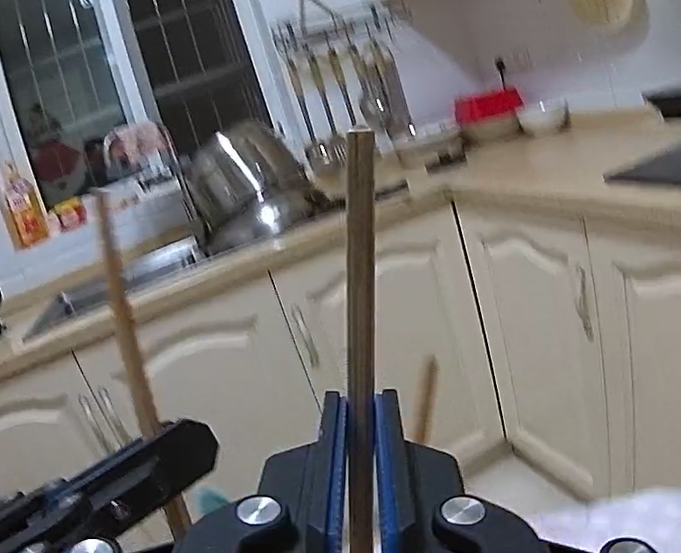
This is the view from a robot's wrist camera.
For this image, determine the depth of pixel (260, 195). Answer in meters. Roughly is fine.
1.24
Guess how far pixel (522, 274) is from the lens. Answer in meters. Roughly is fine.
1.02
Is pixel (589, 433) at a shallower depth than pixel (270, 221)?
yes
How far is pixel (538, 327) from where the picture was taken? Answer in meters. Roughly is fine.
1.03
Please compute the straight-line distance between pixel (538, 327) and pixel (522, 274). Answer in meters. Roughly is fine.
0.12
